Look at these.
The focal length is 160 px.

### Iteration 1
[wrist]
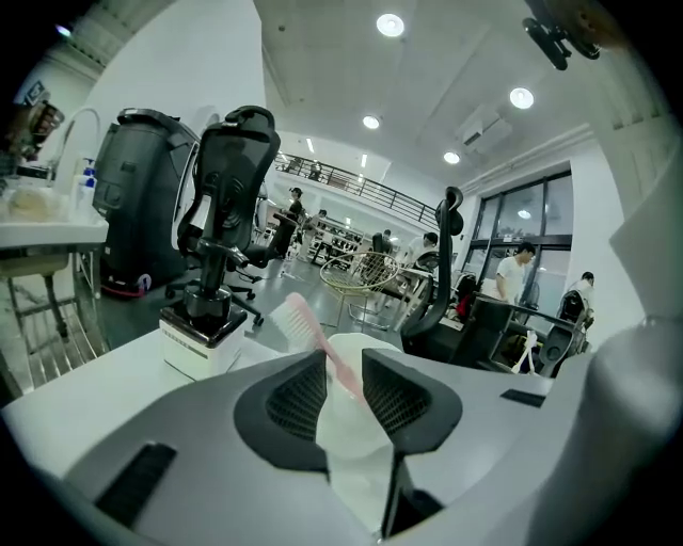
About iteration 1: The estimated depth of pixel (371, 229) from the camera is 5.40 metres.

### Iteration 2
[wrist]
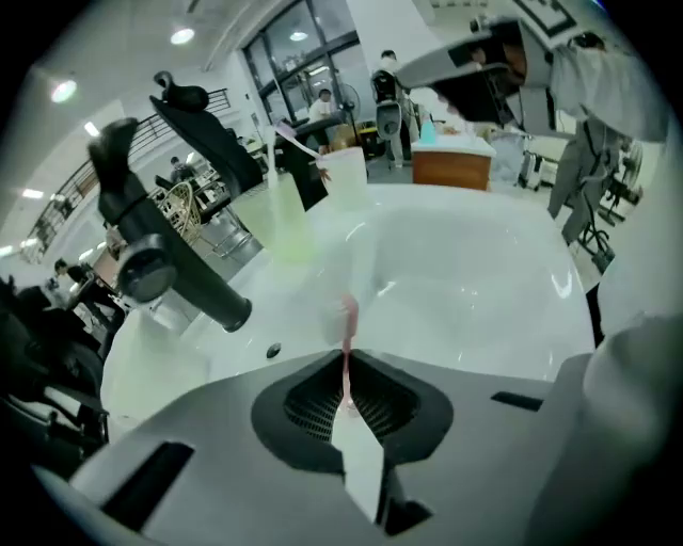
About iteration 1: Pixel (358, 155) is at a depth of 4.98 metres.
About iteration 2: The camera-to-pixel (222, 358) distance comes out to 0.13 metres.
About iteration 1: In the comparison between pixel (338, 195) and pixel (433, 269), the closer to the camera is pixel (433, 269).
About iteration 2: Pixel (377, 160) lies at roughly 2.50 metres from the camera.
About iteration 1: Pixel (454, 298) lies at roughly 3.86 metres from the camera.
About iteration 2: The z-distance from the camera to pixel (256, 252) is 1.22 metres.
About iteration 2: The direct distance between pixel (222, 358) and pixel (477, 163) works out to 1.02 metres.
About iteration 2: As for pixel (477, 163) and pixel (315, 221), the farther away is pixel (477, 163).
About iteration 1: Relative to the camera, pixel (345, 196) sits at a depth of 5.16 metres.
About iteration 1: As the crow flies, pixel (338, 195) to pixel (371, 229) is 1.63 metres.
